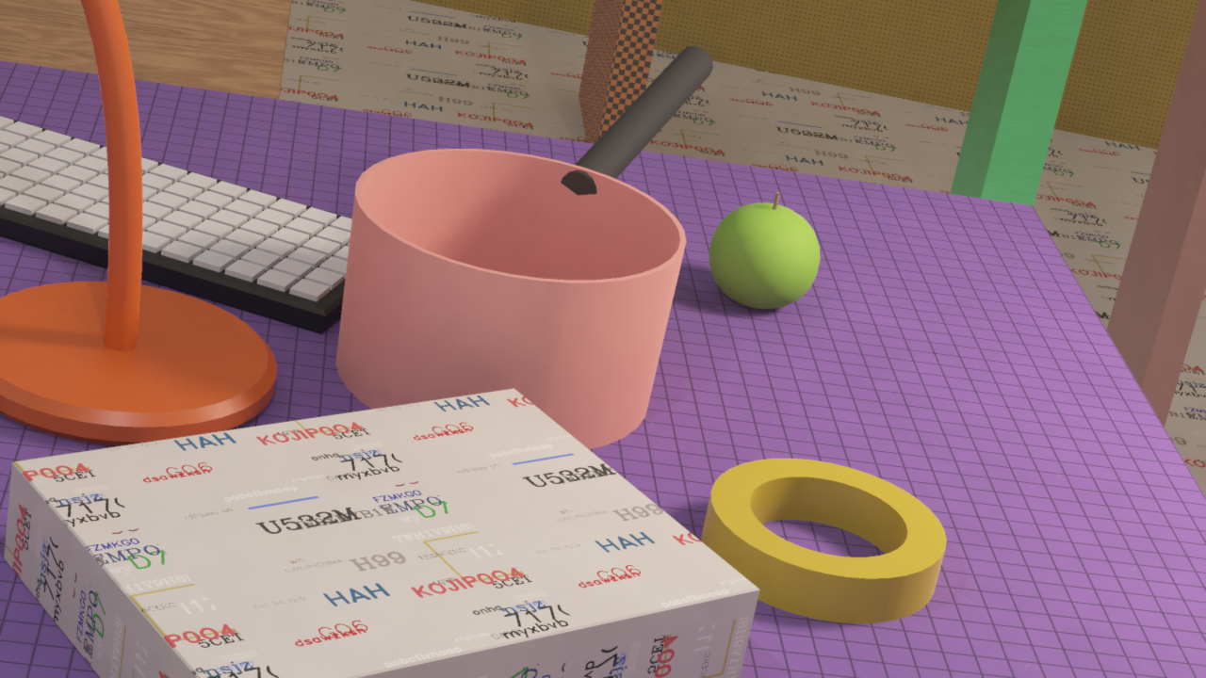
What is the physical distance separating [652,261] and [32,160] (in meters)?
0.374

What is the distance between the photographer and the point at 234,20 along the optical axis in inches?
113.94

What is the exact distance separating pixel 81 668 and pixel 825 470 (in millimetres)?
393

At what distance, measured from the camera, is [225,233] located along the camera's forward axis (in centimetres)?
137.1

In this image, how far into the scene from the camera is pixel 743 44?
14.274ft

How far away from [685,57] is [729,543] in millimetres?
402

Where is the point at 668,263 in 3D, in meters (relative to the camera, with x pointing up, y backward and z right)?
(0.038, -1.233, 0.032)

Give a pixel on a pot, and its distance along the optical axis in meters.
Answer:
[523,229], 1.352 meters

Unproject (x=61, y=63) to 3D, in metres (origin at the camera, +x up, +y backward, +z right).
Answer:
(0.322, -2.902, -0.632)

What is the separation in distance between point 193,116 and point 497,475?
0.554 meters

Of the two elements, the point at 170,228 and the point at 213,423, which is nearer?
the point at 213,423

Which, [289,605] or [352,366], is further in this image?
[352,366]

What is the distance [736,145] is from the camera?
3983 mm

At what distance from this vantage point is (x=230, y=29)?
114.12 inches

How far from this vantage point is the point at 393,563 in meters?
1.014

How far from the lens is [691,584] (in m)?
1.041

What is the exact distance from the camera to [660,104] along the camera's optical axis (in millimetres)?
1406
